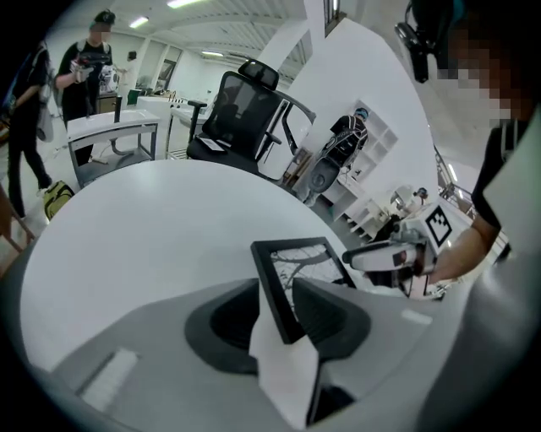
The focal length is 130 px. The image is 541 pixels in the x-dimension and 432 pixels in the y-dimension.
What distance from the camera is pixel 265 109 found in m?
0.938

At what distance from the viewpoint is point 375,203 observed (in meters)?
2.015

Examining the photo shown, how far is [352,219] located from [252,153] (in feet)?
7.903

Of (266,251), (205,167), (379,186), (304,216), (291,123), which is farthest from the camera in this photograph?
(379,186)

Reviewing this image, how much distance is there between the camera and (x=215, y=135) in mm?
947

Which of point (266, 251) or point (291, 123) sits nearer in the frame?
point (266, 251)

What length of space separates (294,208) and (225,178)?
0.157 m

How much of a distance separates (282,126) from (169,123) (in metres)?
1.320

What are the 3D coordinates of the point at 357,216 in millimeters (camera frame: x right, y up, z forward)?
(1761, -48, 2354)

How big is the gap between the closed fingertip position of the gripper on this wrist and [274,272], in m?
0.034

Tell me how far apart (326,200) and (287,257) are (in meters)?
2.649

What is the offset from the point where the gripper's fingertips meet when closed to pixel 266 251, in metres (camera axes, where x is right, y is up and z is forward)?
(-0.016, 0.006, 0.044)

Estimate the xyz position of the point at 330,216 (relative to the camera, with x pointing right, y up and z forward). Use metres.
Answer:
(1.069, -0.043, 2.265)

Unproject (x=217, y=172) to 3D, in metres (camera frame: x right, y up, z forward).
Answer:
(-0.110, 0.083, 0.233)

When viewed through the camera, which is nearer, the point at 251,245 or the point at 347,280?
the point at 251,245

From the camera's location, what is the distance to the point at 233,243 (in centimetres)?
15.0

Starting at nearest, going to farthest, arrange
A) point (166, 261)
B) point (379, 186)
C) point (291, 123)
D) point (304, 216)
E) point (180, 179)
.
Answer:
1. point (166, 261)
2. point (180, 179)
3. point (304, 216)
4. point (291, 123)
5. point (379, 186)

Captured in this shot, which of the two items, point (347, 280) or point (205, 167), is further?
point (205, 167)

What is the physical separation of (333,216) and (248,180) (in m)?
2.373

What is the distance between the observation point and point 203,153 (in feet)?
2.222

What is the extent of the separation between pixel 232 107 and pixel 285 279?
1.252 m

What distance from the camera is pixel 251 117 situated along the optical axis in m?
0.947

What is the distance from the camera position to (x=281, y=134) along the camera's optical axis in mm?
1125

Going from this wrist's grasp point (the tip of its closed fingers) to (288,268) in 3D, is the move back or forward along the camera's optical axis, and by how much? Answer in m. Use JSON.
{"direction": "forward", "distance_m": 0.044}

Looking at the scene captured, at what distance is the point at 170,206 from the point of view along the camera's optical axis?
13.8cm

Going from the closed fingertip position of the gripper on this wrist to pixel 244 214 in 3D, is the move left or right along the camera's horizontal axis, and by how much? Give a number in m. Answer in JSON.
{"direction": "left", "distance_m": 0.052}

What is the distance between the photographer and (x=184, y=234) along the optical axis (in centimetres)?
12.6
